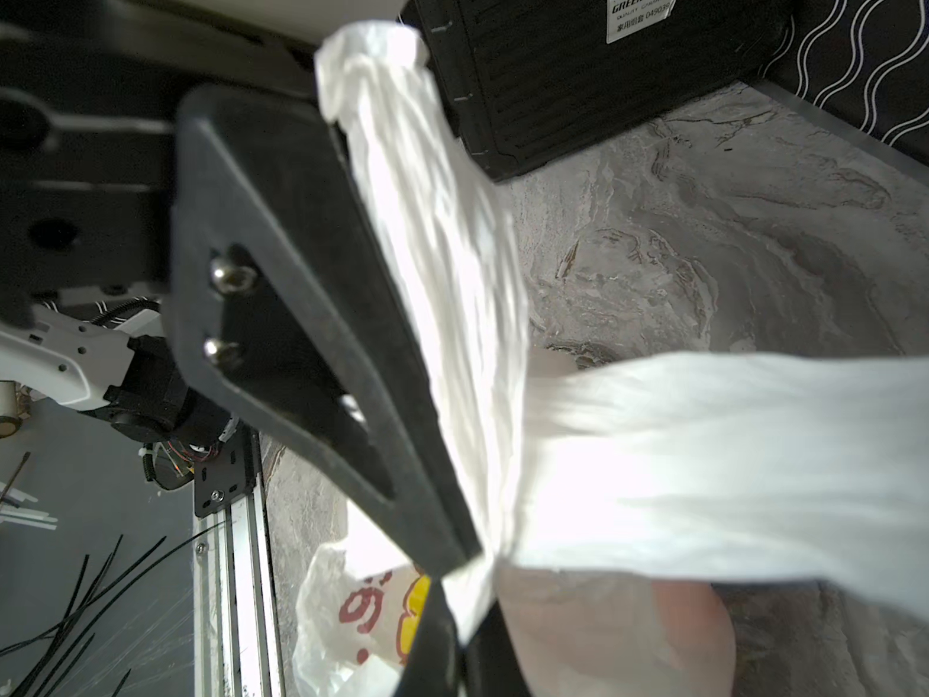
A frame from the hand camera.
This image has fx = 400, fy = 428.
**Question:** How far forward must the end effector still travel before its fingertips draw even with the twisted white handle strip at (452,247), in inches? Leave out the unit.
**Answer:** 0.4

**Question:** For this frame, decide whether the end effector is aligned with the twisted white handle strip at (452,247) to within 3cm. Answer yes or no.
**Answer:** No.

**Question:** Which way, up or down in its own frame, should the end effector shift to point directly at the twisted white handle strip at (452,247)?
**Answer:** up

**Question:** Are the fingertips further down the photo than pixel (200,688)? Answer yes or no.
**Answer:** No.

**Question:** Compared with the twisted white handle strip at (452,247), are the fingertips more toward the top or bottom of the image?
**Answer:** Bottom.

